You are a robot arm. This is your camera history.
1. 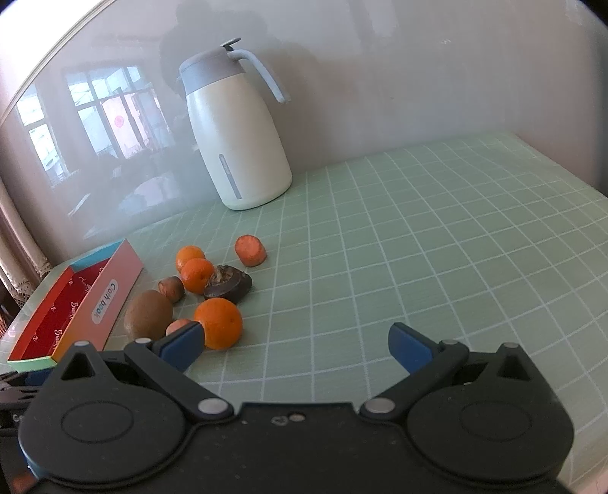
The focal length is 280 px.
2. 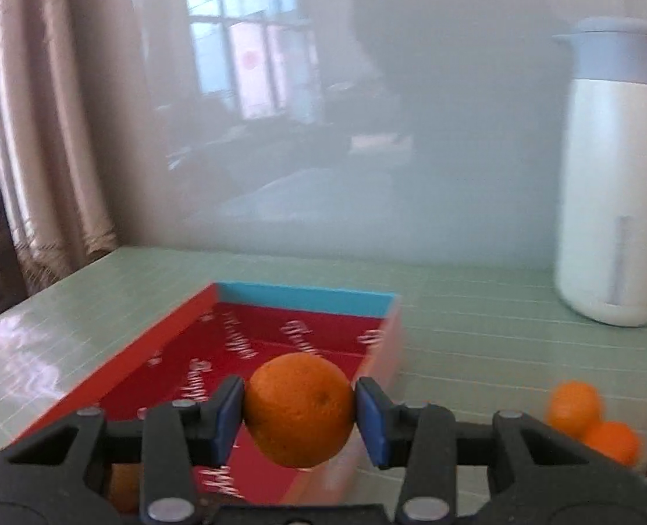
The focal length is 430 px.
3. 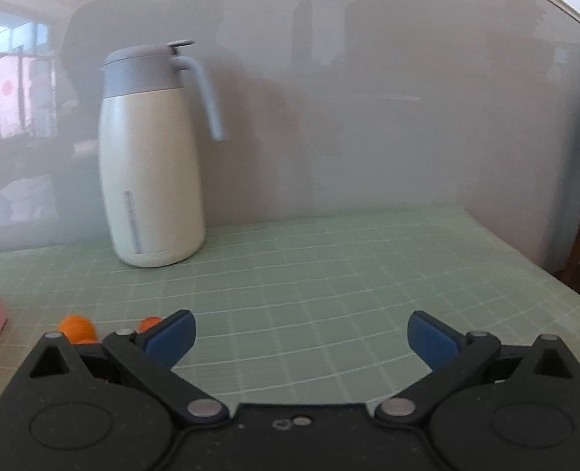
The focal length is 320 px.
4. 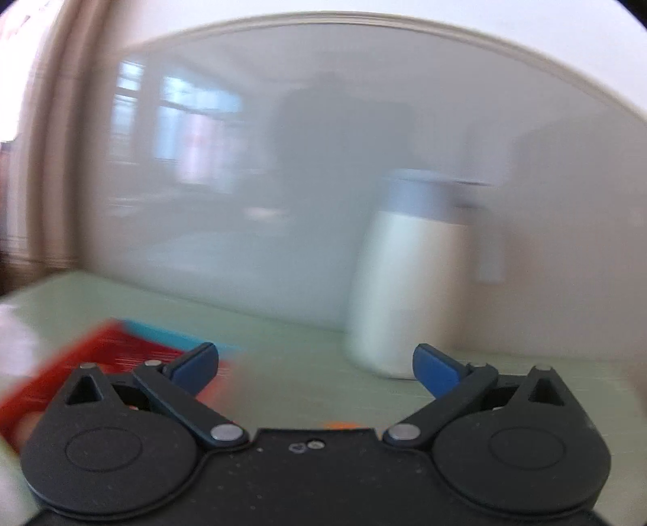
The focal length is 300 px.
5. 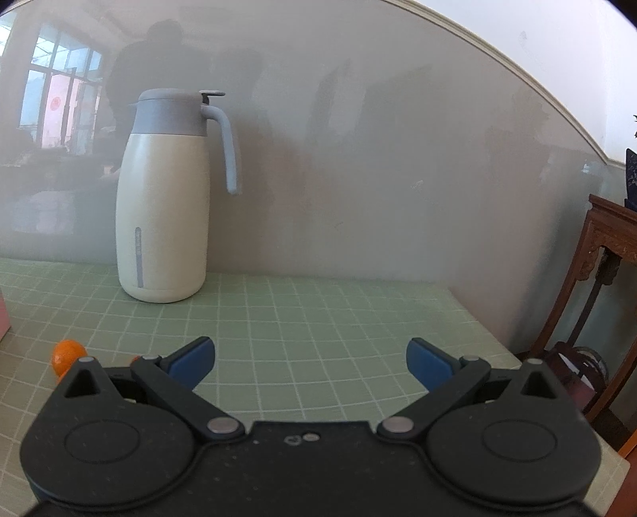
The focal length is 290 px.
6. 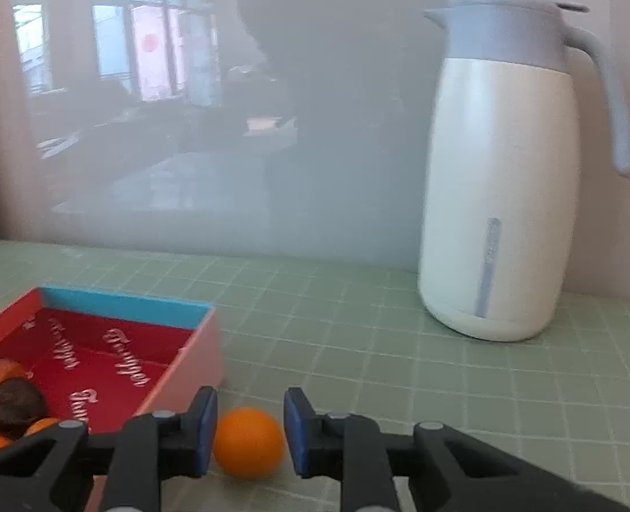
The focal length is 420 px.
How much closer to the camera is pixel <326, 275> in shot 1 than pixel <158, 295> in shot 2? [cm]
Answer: 22.5 centimetres.
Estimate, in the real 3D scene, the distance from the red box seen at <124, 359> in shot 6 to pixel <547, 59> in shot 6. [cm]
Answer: 37.2 centimetres.
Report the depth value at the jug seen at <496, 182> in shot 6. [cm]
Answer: 26.8 centimetres.
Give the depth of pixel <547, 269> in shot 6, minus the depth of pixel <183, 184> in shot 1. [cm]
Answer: -25.5 centimetres.
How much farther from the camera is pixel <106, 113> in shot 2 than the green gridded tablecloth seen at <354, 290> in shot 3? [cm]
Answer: 33.4 centimetres.
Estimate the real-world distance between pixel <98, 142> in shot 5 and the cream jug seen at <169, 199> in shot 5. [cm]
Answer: 21.0 centimetres.
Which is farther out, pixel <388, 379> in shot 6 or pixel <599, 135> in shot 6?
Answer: Pixel <599, 135> in shot 6.
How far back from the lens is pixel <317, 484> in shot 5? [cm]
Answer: 4.1 centimetres.
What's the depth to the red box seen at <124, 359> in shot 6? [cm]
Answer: 29.0 centimetres.
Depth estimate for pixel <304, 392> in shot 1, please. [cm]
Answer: 17.1 centimetres.
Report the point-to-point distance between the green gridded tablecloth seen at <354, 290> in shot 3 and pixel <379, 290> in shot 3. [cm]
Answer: 2.6 centimetres.
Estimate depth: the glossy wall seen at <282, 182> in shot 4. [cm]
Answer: 45.7 centimetres.
